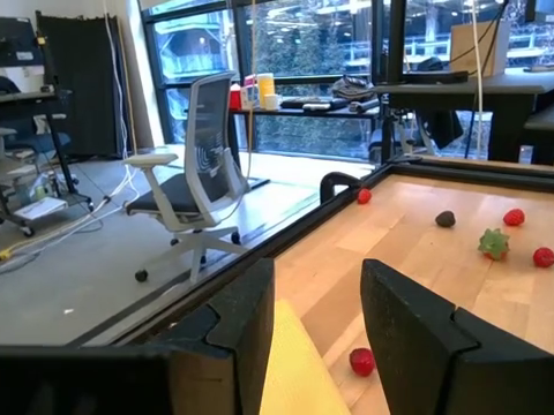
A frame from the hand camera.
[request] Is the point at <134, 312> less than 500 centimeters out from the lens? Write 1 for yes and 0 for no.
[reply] 1
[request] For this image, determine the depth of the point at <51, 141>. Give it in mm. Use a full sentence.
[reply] Relative to the camera, the point at <51, 141> sits at a depth of 3467 millimeters.
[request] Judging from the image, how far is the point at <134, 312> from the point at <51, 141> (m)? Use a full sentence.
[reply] A string stretched from the point at <134, 312> to the point at <51, 141> would measure 2.422 meters.
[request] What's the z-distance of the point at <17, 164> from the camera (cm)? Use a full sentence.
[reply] The point at <17, 164> is at a depth of 328.2 centimeters.
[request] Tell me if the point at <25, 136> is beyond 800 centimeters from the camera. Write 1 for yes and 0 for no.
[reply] 0
